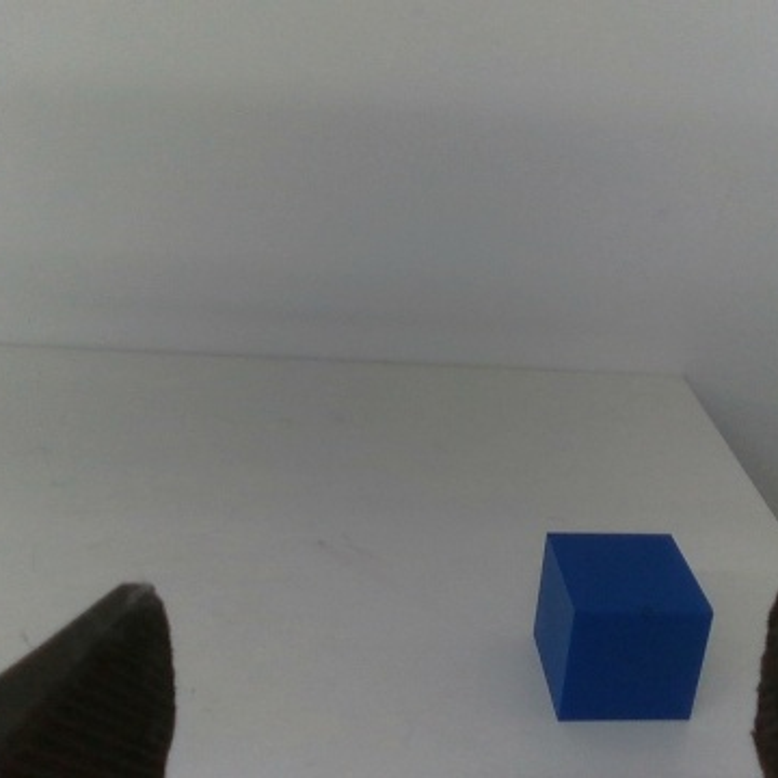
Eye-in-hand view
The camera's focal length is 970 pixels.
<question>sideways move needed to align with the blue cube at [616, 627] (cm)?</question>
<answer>Right 6.1 cm.</answer>
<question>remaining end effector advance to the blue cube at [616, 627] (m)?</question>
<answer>Roughly 0.187 m.</answer>
